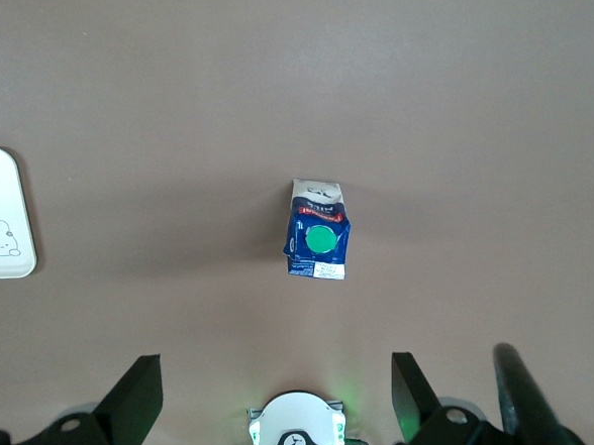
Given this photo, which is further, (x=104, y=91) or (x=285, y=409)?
(x=285, y=409)

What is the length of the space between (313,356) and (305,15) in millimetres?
582

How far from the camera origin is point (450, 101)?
610 millimetres

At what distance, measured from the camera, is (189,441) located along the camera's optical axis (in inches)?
30.83

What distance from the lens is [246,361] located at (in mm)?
734

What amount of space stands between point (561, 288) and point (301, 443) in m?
0.540

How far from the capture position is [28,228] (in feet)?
2.136

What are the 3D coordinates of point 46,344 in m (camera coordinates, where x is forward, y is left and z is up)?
(0.716, 0.457, -0.223)

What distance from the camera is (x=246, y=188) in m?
0.644

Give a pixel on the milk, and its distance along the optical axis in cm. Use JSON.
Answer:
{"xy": [318, 239], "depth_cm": 45.4}

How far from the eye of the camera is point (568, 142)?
2.072ft

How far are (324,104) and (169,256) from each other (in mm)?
364

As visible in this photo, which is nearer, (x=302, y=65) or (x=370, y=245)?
(x=302, y=65)

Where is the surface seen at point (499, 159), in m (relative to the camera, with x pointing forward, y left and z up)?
(0.638, -0.335, 0.104)

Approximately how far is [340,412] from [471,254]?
390 millimetres

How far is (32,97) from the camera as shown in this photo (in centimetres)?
59.8

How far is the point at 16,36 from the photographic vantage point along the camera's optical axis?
22.60 inches

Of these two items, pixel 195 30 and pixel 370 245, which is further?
pixel 370 245
